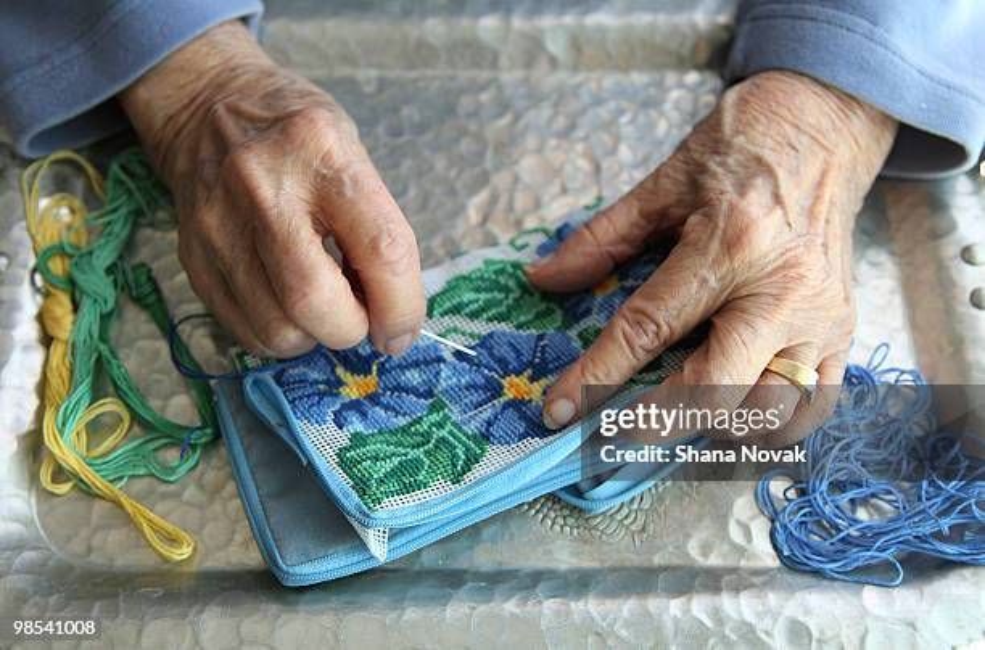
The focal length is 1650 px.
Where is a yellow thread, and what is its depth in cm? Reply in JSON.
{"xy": [57, 364], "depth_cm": 66.9}
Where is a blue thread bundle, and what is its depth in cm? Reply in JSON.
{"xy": [879, 486], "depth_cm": 64.6}
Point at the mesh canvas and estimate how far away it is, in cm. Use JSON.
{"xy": [451, 388], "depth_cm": 63.0}
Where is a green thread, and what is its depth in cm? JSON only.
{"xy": [98, 327], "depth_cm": 68.1}
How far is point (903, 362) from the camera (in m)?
0.683
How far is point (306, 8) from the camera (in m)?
0.800
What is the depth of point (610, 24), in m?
0.789
